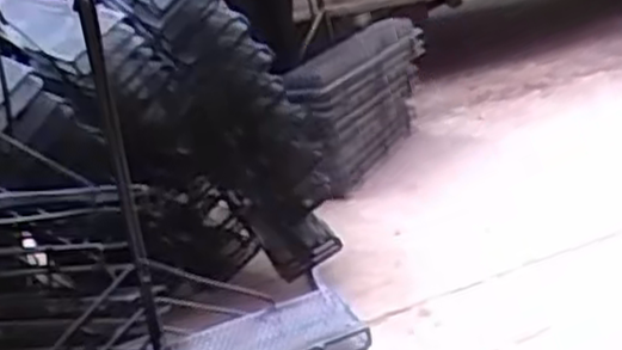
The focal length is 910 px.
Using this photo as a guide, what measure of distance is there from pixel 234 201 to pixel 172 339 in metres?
0.77

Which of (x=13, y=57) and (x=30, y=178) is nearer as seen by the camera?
(x=30, y=178)

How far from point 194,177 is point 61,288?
1.567ft

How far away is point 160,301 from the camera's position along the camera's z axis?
5.329 feet

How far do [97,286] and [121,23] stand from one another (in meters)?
0.59

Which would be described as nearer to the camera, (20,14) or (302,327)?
(302,327)

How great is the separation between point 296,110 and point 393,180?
553 millimetres

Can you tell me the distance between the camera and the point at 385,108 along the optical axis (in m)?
2.93

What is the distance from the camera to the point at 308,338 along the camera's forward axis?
1586 millimetres

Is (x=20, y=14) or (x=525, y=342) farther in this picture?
(x=20, y=14)

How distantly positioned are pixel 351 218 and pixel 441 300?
64.5 centimetres

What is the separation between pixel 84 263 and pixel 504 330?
825 millimetres

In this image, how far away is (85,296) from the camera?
1747 millimetres

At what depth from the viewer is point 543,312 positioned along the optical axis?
5.991ft

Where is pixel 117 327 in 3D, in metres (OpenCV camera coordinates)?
(-0.334, 0.267, 1.621)

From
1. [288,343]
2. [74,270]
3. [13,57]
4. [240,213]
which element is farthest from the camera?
[240,213]

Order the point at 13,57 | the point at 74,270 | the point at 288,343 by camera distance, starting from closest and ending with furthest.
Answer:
the point at 288,343 < the point at 74,270 < the point at 13,57

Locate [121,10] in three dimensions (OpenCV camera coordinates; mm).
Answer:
(-400, -349, 1998)

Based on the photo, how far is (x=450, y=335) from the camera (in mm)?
1851

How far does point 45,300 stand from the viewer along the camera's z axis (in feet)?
5.75

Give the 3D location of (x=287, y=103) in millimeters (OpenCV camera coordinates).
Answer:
(-59, -185, 2391)

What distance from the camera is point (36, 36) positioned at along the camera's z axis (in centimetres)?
203.4

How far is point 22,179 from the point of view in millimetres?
1770
